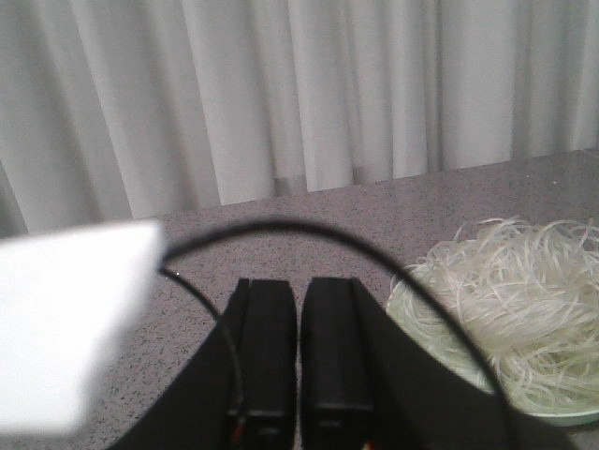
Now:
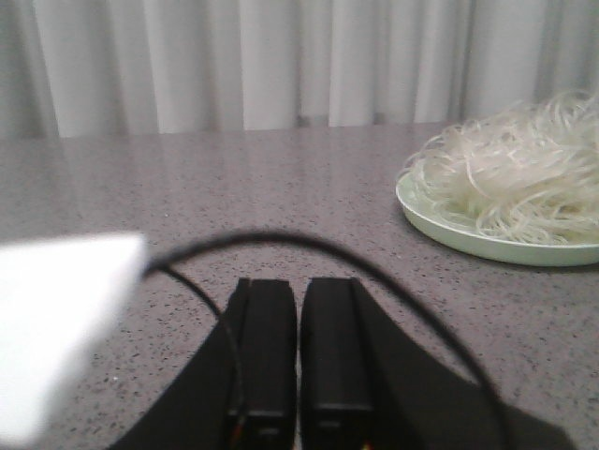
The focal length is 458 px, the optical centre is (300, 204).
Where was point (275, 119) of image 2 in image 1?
[251, 190]
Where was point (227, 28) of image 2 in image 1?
[190, 104]
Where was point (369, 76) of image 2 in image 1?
[342, 137]
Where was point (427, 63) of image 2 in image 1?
[400, 119]
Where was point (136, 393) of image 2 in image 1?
out of view
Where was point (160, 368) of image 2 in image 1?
out of view
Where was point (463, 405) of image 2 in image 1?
on the gripper
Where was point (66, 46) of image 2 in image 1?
[22, 145]
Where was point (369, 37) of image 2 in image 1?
[338, 99]
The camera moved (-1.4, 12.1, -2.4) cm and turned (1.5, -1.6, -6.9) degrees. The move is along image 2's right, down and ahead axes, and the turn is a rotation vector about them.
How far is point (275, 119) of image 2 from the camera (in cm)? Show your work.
Match in image 1: (251, 190)
Lens distortion: small
With the camera's turn undone = (251, 190) rotated by (-1.5, 1.6, 6.9) degrees = (265, 197)
Disparity in y = 197 − 119 = 78 px
Pixels from centre = 197 − 204 = -7 px
Depth = (focal length × move down − pixels from centre × move ahead) / disparity = (458 × 12.1 − (-7) × (-2.4)) / 78 = (5541.8 − 16.8) / 78 = 5525 / 78 = 70.8 cm
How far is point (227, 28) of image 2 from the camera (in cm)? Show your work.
Match in image 1: (190, 104)
Lens distortion: small
With the camera's turn undone = (190, 104) rotated by (-1.5, 1.6, 6.9) degrees = (216, 105)
Disparity in y = 105 − 28 = 77 px
Pixels from centre = 105 − 204 = -99 px
Depth = (focal length × move down − pixels from centre × move ahead) / disparity = (458 × 12.1 − (-99) × (-2.4)) / 77 = (5541.8 − 237.6) / 77 = 5304.2 / 77 = 68.9 cm
